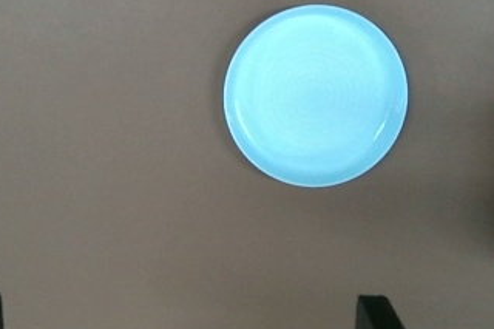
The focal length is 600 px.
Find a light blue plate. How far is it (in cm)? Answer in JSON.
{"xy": [315, 81], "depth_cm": 61.7}
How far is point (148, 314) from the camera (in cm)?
66.2
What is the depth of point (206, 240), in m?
0.649
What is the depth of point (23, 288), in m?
0.661
